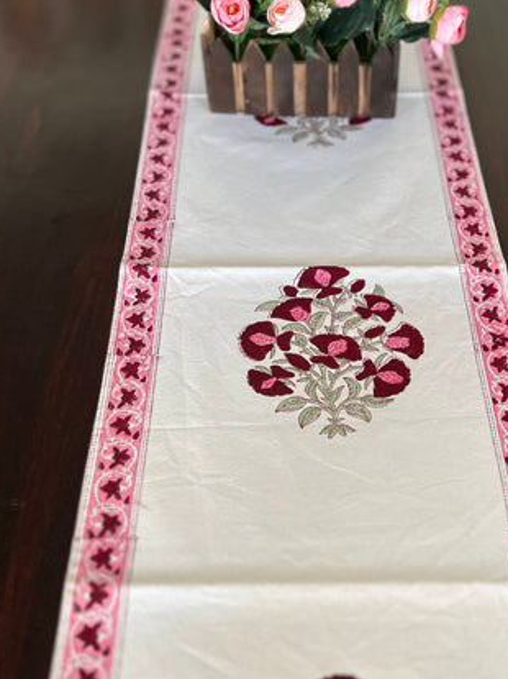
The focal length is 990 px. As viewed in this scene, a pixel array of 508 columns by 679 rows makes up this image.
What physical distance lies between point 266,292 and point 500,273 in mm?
286

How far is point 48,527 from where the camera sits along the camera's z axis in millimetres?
955

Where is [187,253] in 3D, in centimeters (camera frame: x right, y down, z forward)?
(-8, -11, 124)

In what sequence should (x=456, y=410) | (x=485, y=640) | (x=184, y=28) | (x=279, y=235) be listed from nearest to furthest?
(x=485, y=640) < (x=456, y=410) < (x=279, y=235) < (x=184, y=28)

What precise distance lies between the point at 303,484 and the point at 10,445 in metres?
0.31

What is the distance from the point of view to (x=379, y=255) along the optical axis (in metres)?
1.22

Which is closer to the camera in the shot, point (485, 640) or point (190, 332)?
point (485, 640)

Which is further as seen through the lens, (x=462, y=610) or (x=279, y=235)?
(x=279, y=235)

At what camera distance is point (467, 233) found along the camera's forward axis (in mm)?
1252

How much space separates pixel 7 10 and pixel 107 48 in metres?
0.23

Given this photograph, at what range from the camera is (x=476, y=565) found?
0.89 meters

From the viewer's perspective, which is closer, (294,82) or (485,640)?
(485,640)

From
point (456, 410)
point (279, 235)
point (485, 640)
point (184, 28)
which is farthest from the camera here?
point (184, 28)

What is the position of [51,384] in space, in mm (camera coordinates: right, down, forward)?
(-222, 50, 1097)

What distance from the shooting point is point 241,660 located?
0.84m

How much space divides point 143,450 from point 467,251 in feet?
1.60

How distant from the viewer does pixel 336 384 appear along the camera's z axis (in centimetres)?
106

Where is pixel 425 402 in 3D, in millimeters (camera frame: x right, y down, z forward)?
(182, 67, 1041)

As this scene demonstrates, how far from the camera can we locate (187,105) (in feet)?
4.92

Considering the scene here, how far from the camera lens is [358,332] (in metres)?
1.12

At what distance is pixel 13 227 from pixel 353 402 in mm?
535

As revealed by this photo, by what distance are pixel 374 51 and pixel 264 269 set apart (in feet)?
1.20

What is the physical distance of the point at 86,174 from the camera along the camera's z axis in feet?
4.55
